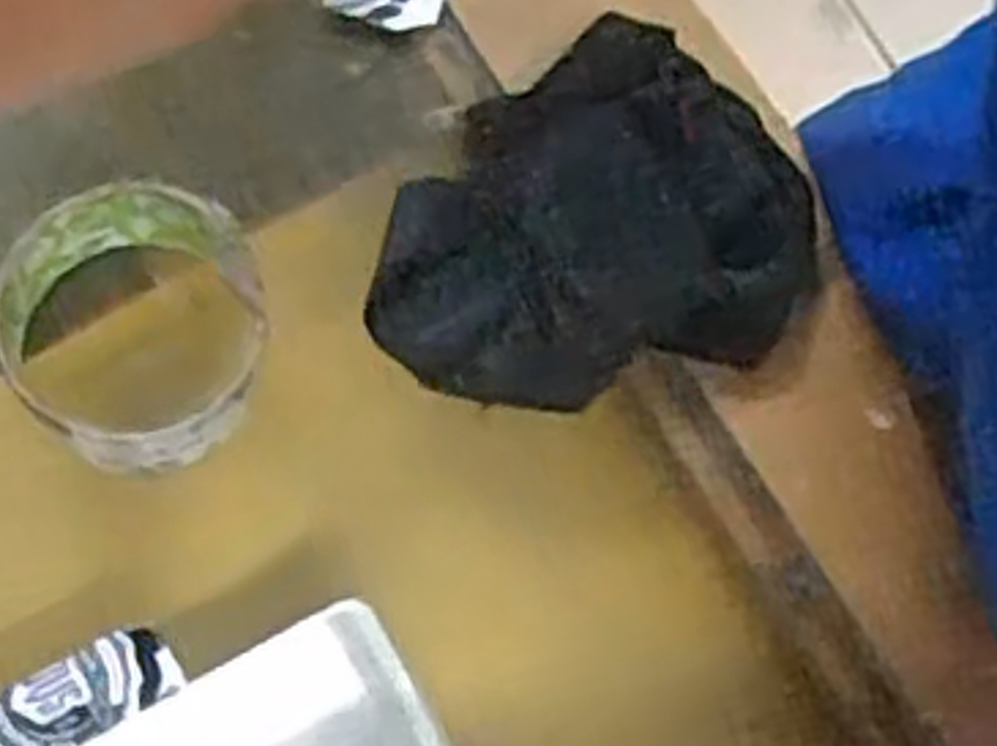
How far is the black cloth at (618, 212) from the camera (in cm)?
51.5
